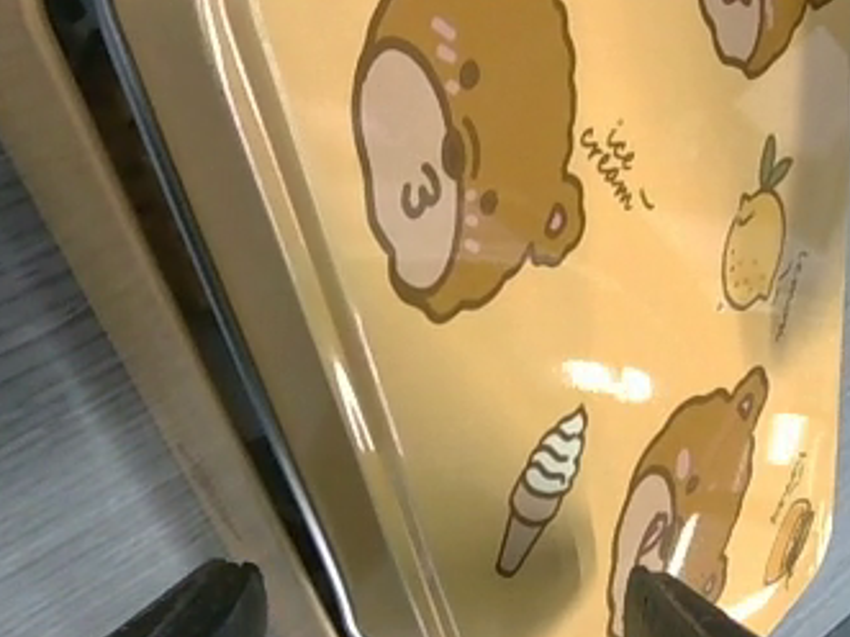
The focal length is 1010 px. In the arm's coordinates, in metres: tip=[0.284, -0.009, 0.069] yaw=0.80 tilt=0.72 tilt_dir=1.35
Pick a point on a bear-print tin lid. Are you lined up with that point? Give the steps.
Bear-print tin lid: at (502, 106)
Where the gripper would land, going straight down: (439, 583)
Error right in the image ≈ 0.001 m
Error up in the image ≈ 0.069 m
Image right, in the arm's axes = (cos(yaw), sin(yaw)) = (cos(0.80), sin(0.80)) = (0.697, 0.717)
Image up, in the arm's axes = (-sin(yaw), cos(yaw)) = (-0.717, 0.697)
Move = error right * image right + error up * image up = 0.001 * (0.697, 0.717) + 0.069 * (-0.717, 0.697) = (-0.049, 0.049) m
New position = tip + move = (0.284, -0.009) + (-0.049, 0.049) = (0.235, 0.040) m
Distance to move = sqrt((-0.049)^2 + 0.049^2) = 0.069 m
Lined up (within 0.02 m)? 0.069 >= 0.02, so no
